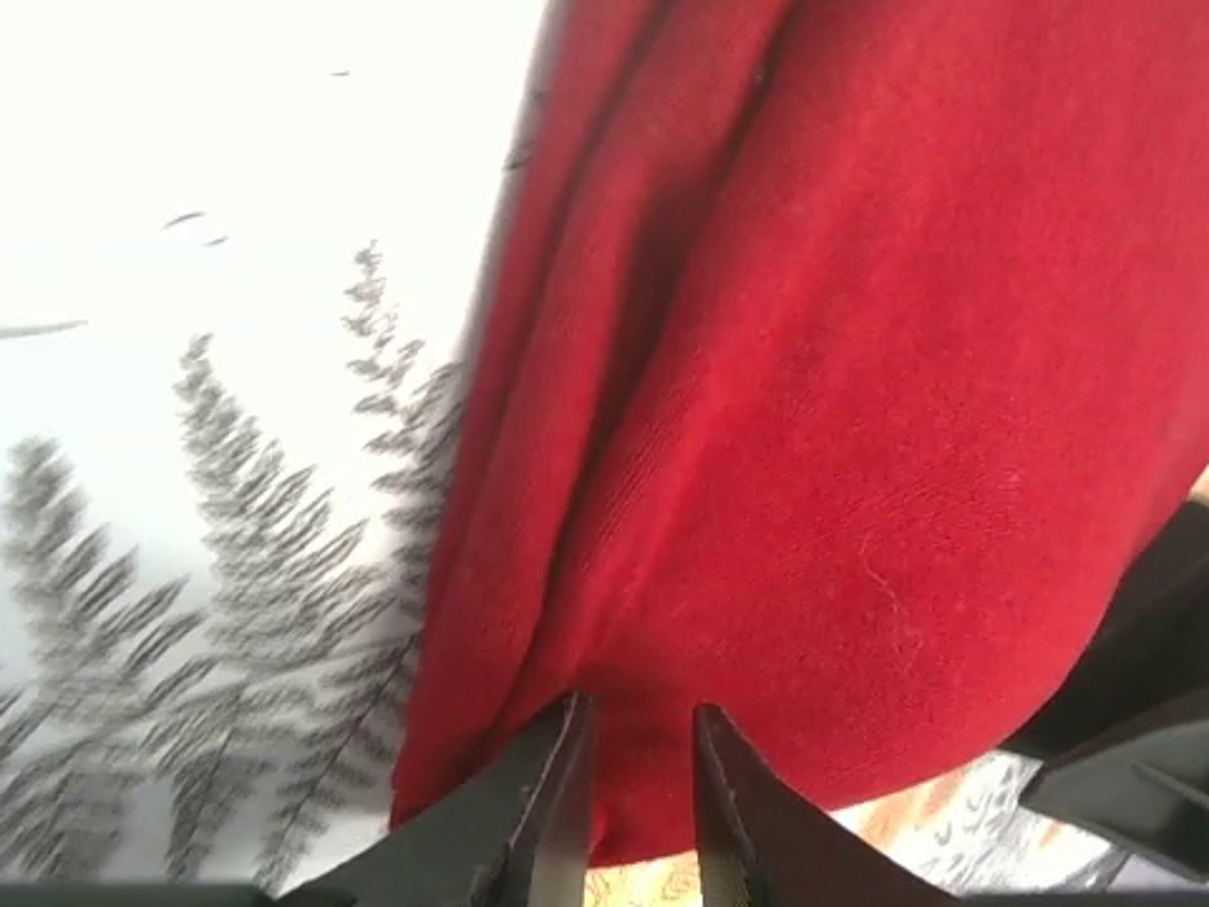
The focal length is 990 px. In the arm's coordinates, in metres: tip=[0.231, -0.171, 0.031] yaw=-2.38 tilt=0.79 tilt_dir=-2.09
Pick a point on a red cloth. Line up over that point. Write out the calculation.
Red cloth: pixel (900, 288)
Spot straight below the gripper: (616, 708)
Error right in the picture: about 0.056 m
Error up in the picture: about 0.052 m
Picture right, in the arm's axes = (cos(yaw), sin(yaw)) = (cos(-2.38), sin(-2.38)) = (-0.724, -0.690)
Picture up, in the arm's axes = (-sin(yaw), cos(yaw)) = (0.690, -0.724)
Move = error right * picture right + error up * picture up = 0.056 * (-0.724, -0.690) + 0.052 * (0.690, -0.724) = (-0.005, -0.076) m
Target = tip + move = (0.231, -0.171) + (-0.005, -0.076) = (0.226, -0.247) m
Distance to move = sqrt((-0.005)^2 + (-0.076)^2) = 0.076 m
Lined up before the move (within 0.02 m)? 0.076 >= 0.02, so no
